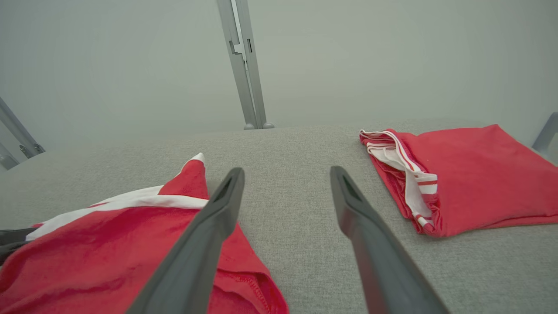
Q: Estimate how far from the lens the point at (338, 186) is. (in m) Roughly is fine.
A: 0.09
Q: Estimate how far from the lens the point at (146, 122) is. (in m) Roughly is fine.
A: 0.80
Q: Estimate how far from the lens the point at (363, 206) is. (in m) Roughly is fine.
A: 0.08
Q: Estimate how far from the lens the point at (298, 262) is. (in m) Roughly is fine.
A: 0.20
